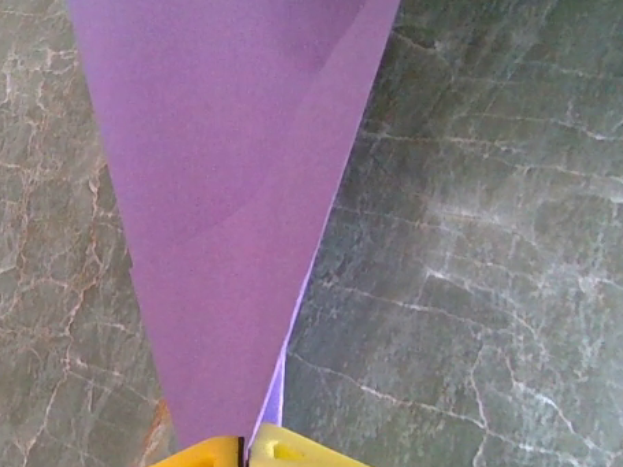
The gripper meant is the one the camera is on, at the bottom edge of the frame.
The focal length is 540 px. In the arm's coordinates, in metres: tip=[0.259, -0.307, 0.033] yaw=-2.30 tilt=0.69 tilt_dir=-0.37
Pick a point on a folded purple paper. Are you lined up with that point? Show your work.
Folded purple paper: at (227, 177)
Going straight down, the gripper lands at: (284, 440)
Error right in the image ≈ -0.012 m
Error up in the image ≈ 0.058 m
Image right, in the arm's axes = (cos(yaw), sin(yaw)) = (cos(-2.30), sin(-2.30)) = (-0.666, -0.746)
Image up, in the arm's axes = (-sin(yaw), cos(yaw)) = (0.746, -0.666)
Move = error right × image right + error up × image up = -0.012 × (-0.666, -0.746) + 0.058 × (0.746, -0.666) = (0.051, -0.030) m
Goal = tip + move = (0.259, -0.307) + (0.051, -0.030) = (0.310, -0.337) m
Length of the move = √(0.051² + (-0.030)²) = 0.059 m
Lined up (within 0.02 m)? 0.059 ≥ 0.02, so no
